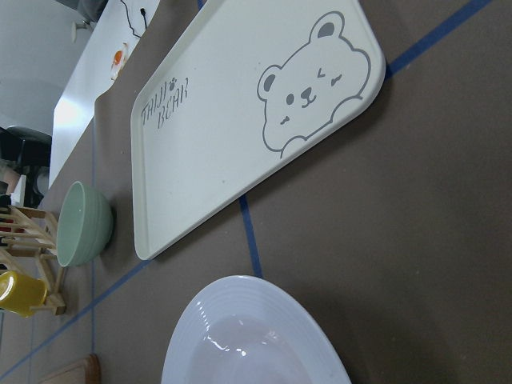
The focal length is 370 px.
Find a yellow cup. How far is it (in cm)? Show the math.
Pixel: (22, 292)
Endpoints: (14, 311), (26, 276)
Span in pixels = sqrt((26 - 14)**2 + (311 - 276)**2) = 37 px
Actual span ~ 6.5 cm
Distance = focal length * actual span / span in pixels = 370 * 6.5 / 37 = 65.0 cm
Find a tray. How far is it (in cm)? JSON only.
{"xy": [262, 78], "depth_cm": 35.8}
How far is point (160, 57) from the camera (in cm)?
55.9
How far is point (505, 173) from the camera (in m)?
0.192
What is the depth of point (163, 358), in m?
0.407
